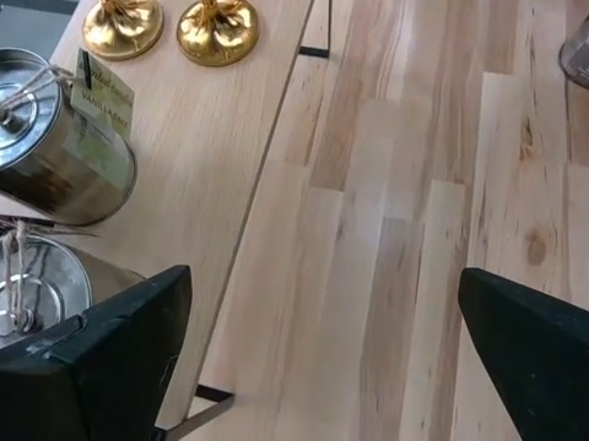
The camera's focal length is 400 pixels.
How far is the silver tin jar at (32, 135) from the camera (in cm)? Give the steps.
Actual size ≈ 6.6 cm
Opposite edges: (5, 194), (57, 83)
Size in the image = √((57 - 5)² + (194 - 83)²) = 123 px
Depth = focal length × actual size / size in the image = 400 × 6.6 / 123 = 21.5 cm
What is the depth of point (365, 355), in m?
0.381
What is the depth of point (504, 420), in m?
0.356
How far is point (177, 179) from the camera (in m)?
0.286
